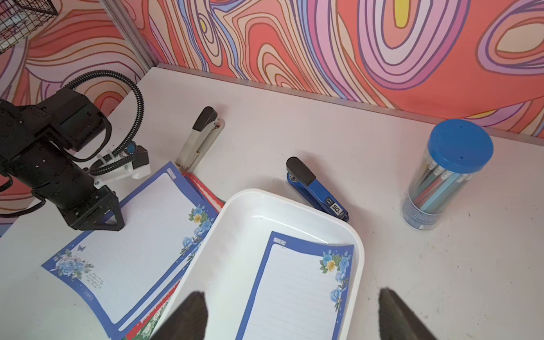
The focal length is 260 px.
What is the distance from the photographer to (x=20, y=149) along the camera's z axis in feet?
1.183

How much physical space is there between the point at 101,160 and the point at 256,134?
310 millimetres

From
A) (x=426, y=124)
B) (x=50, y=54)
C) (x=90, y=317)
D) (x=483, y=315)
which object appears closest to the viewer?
(x=483, y=315)

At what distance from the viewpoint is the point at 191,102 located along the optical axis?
2.438 feet

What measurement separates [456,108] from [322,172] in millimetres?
335

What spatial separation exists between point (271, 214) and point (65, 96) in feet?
1.197

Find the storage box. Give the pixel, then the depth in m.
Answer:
(240,229), 0.519 m

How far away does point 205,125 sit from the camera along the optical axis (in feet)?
2.038

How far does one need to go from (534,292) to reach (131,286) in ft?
2.190

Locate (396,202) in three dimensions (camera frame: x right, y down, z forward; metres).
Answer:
(0.239, 0.057, 0.487)

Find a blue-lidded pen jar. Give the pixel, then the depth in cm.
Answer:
(443, 172), 30.8 cm

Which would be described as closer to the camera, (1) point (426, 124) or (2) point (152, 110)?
(1) point (426, 124)

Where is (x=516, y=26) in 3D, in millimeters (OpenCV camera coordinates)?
(403, -220, 388)

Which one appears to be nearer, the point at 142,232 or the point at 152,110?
the point at 142,232

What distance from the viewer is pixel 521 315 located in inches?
14.38

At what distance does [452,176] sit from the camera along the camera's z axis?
0.993ft

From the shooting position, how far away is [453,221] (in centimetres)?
44.7

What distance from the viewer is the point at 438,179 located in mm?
324

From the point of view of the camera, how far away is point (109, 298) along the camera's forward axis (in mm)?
517
